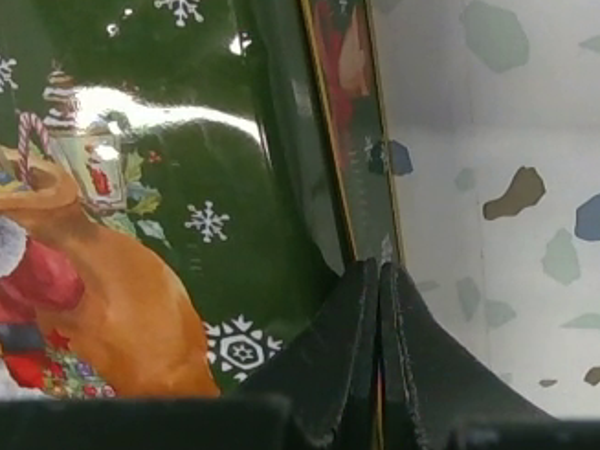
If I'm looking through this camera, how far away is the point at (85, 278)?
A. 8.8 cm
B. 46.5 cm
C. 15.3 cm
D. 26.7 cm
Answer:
C. 15.3 cm
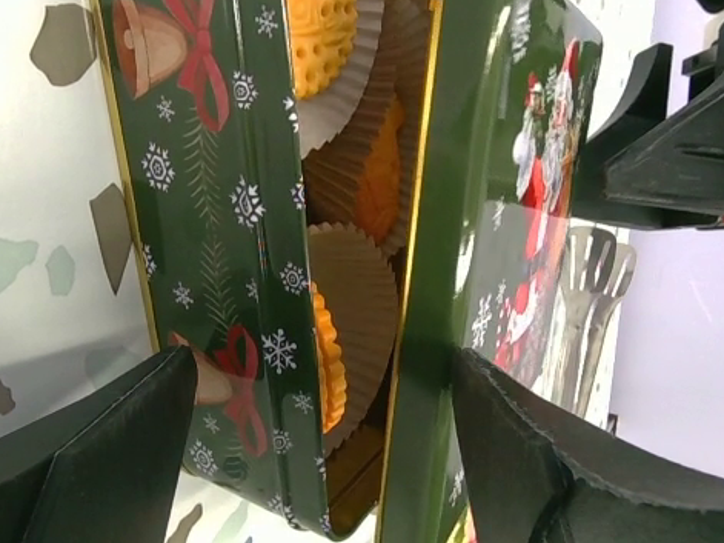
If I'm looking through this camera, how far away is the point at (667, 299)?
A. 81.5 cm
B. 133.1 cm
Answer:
A. 81.5 cm
